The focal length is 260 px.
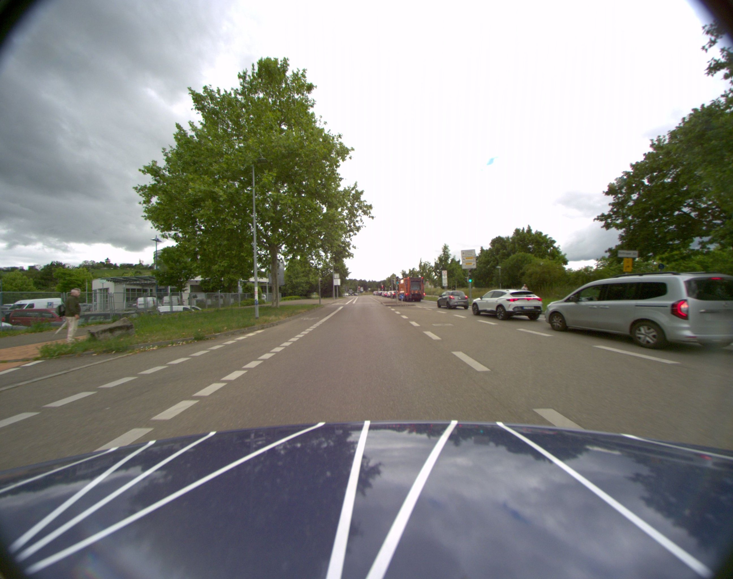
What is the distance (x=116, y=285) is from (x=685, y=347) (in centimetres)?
6846

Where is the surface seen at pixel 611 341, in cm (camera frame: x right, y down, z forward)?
(744, 149, 785)

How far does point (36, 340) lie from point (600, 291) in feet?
63.0

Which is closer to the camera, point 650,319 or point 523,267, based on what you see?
point 650,319

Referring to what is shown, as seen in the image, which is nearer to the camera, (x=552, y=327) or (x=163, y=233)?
(x=552, y=327)

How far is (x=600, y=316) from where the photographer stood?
23.9 feet

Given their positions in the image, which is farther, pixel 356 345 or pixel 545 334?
pixel 545 334

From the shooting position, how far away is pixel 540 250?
3283 centimetres

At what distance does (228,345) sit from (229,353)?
1366 mm

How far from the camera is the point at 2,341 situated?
9.37m

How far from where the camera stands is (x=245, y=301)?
102 ft

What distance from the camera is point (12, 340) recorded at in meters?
9.60

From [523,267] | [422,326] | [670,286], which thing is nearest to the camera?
[670,286]

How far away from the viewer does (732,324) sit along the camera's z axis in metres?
5.46

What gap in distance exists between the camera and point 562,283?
25778 millimetres

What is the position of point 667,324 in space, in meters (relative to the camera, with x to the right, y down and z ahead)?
(6.72, 0.73, 5.77)

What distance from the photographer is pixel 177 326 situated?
11.3 meters

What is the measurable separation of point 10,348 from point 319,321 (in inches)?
415

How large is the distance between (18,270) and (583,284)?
113 meters

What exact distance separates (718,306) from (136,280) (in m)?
65.8

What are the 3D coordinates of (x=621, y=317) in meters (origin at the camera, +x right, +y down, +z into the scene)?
(6.63, 0.65, 6.74)

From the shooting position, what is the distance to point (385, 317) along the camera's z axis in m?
16.0

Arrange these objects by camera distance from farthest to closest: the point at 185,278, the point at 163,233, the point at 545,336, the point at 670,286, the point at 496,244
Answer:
the point at 496,244
the point at 185,278
the point at 163,233
the point at 545,336
the point at 670,286
